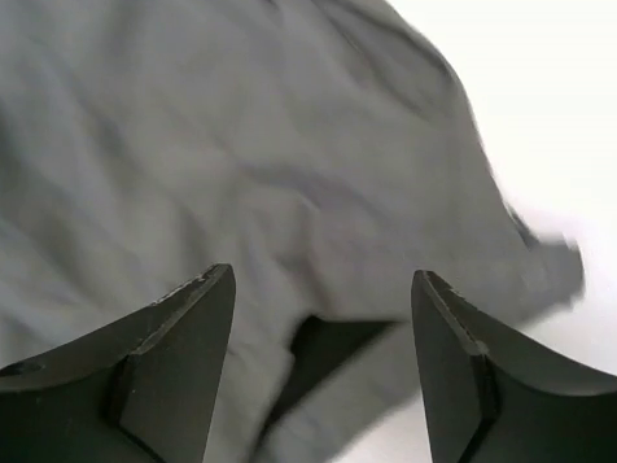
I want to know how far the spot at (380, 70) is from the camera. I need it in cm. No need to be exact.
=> Maybe 31 centimeters.
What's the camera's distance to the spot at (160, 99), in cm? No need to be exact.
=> 36 centimeters or so.
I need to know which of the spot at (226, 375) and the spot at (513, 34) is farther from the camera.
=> The spot at (226, 375) is further.
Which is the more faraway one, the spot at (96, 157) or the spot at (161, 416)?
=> The spot at (96, 157) is deeper.
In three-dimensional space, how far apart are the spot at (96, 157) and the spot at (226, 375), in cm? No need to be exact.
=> Roughly 18 centimeters.
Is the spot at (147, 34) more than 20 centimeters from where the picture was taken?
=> yes
